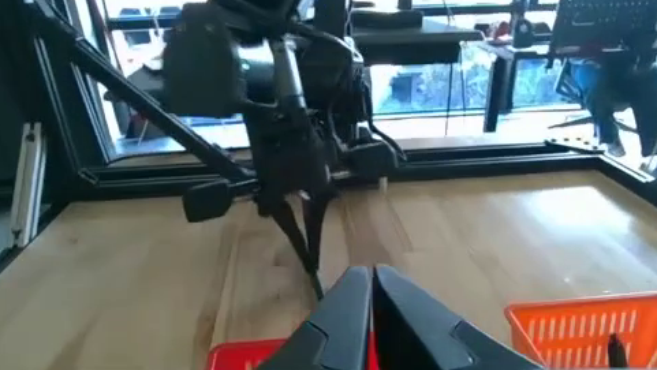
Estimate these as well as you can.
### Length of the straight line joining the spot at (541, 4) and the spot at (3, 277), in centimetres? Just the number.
365.5

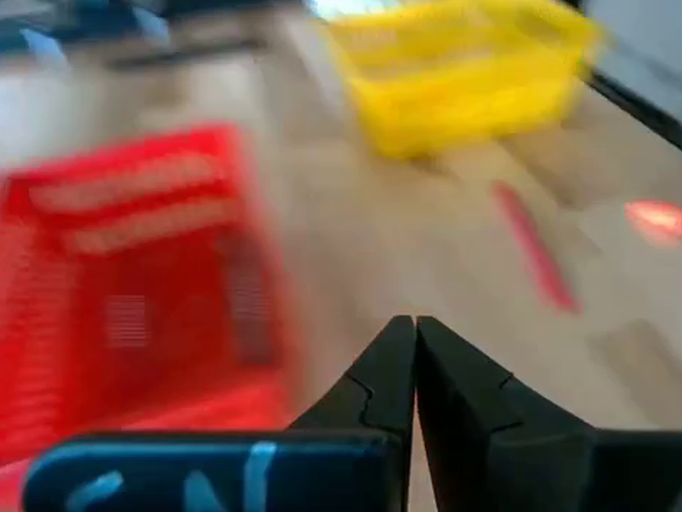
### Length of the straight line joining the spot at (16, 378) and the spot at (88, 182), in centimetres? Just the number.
9.6

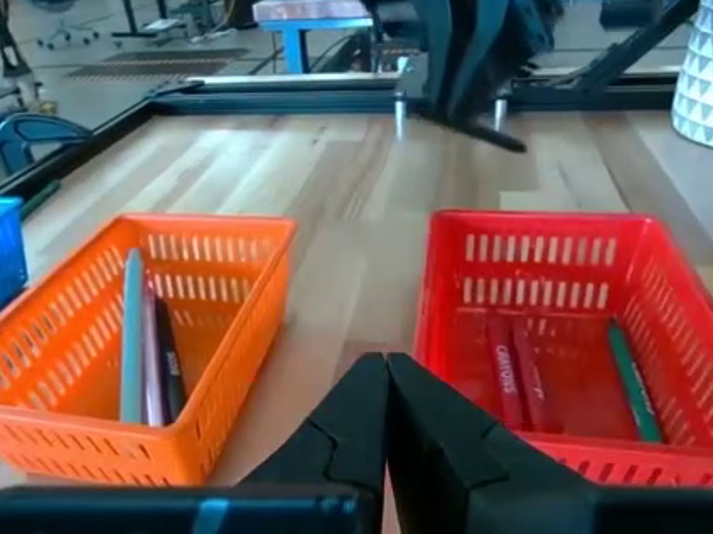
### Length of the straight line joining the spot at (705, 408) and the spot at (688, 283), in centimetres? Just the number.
5.4

